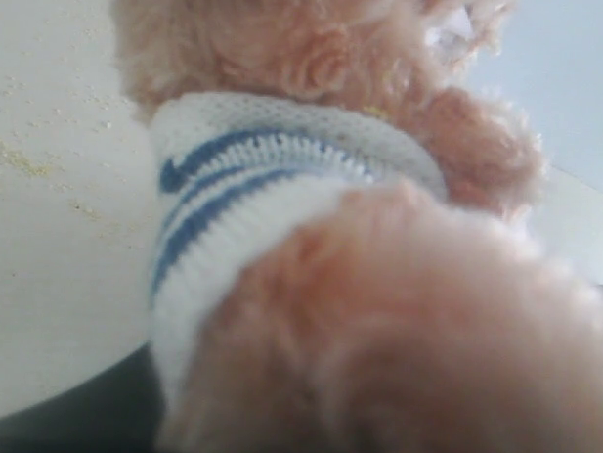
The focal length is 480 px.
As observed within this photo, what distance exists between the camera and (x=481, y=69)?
59.2 cm

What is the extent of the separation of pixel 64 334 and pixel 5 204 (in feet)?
0.258

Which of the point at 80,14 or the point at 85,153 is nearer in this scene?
the point at 85,153

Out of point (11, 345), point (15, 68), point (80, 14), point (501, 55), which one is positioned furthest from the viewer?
point (501, 55)

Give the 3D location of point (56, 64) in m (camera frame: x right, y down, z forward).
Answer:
(-0.168, -0.111, 0.327)

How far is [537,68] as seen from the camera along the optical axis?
59.1 centimetres

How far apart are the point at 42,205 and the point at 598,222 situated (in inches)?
31.19

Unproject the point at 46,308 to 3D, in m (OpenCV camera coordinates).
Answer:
(-0.134, 0.043, 0.257)

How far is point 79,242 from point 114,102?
0.114m

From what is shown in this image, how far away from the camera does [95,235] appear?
0.290 meters

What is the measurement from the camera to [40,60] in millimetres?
320

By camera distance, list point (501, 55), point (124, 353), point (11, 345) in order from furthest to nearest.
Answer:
point (501, 55)
point (124, 353)
point (11, 345)

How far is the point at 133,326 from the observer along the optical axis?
28.0 cm

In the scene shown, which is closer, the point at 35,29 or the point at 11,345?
the point at 11,345

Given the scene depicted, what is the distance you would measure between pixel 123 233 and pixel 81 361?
3.14 inches

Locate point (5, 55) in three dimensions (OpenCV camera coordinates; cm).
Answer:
(-19.0, -11.0, 30.6)

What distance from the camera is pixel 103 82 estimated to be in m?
0.343

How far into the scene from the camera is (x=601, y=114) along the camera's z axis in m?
0.658

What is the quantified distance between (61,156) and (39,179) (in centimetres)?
2.2

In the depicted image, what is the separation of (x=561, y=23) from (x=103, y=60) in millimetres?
482

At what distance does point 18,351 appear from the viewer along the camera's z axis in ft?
0.789

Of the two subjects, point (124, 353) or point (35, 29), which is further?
point (35, 29)

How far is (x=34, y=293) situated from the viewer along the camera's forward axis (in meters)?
0.256
